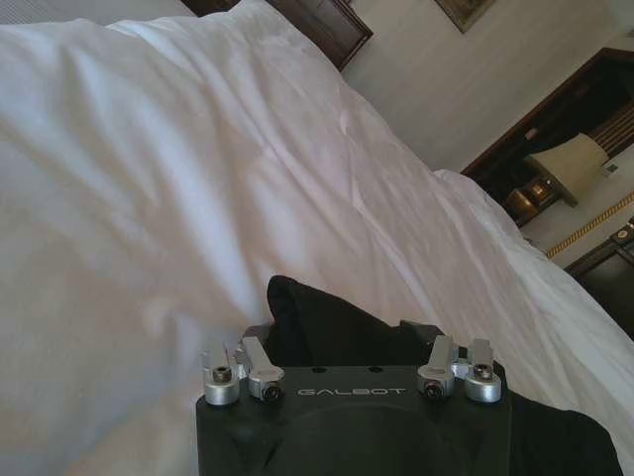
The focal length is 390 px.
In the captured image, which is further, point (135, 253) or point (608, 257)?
point (608, 257)

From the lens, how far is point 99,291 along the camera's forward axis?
0.501 feet

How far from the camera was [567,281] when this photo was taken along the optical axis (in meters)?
1.163

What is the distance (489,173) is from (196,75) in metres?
3.704

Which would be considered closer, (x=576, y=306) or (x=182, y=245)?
(x=182, y=245)

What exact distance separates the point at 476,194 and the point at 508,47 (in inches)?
89.06

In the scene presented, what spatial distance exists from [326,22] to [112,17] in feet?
7.302

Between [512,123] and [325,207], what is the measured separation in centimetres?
374.9

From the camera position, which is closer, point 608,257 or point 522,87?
point 608,257

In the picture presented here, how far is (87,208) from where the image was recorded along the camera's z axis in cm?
17.5

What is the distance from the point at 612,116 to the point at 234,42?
9.887 ft

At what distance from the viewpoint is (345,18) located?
2.664 metres

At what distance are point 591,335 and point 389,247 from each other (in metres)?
0.866

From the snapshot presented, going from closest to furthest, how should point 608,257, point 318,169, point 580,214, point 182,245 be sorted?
1. point 182,245
2. point 318,169
3. point 608,257
4. point 580,214

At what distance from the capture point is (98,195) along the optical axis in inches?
7.27

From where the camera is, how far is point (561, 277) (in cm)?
117.5

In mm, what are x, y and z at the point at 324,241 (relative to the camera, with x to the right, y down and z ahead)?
(4, -2, 300)

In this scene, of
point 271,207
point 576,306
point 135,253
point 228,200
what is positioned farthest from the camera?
point 576,306

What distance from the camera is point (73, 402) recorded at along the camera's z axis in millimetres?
120

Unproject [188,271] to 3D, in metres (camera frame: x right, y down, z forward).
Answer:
(-0.066, 0.014, 0.196)

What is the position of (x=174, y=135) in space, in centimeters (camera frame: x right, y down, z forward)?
(-9.3, -7.0, 25.0)

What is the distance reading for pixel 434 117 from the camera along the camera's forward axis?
3.462 m

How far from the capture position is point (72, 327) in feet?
0.444
